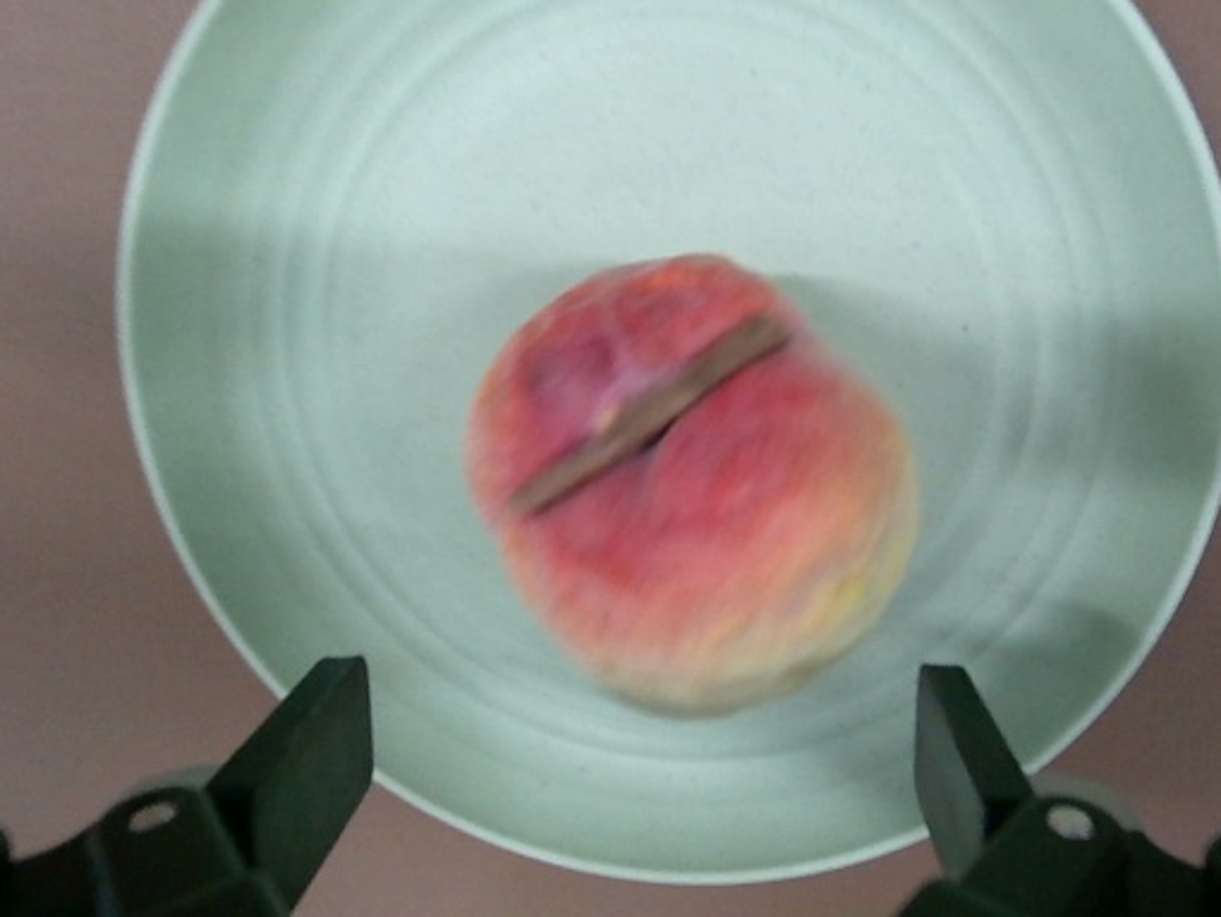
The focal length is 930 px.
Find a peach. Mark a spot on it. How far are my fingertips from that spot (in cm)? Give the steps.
Where the fingertips would meet: pixel (651, 683), depth ≈ 16.4 cm
Peach: pixel (724, 559), depth ≈ 16.4 cm
Ahead = object depth − fingertip depth = 16.4 − 16.4 = 0.0 cm
Right of the fingertips ≈ 1.3 cm
Down from the fingertips ≈ -2.2 cm
Straight-line distance = √(ahead² + right² + down²) = √(0.0² + 1.3² + (-2.2)²) = 2.6 cm
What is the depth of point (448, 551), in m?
0.224
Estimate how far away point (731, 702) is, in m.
0.174
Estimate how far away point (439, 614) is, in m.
0.225
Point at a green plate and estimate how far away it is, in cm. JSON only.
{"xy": [592, 20], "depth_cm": 19.5}
